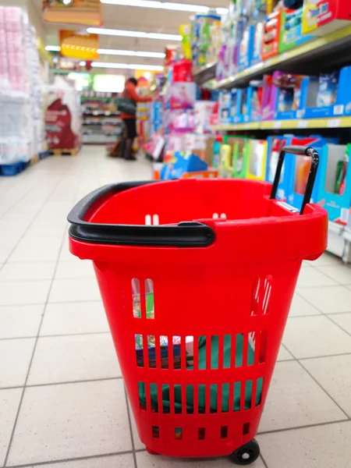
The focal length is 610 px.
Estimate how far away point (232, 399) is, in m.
1.138
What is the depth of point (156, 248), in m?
1.030
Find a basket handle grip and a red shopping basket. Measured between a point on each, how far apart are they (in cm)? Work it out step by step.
Basket handle grip: at (310, 175), depth ≈ 114.2 cm
Red shopping basket: at (197, 299), depth ≈ 107.4 cm
Offset across the image ≈ 30.9 cm
Depth offset = 114.2 - 107.4 = 6.8 cm
Total distance = √(offset across the image² + depth offset²) = √(30.9² + 6.8²) = 31.6 cm
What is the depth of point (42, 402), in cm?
134.6
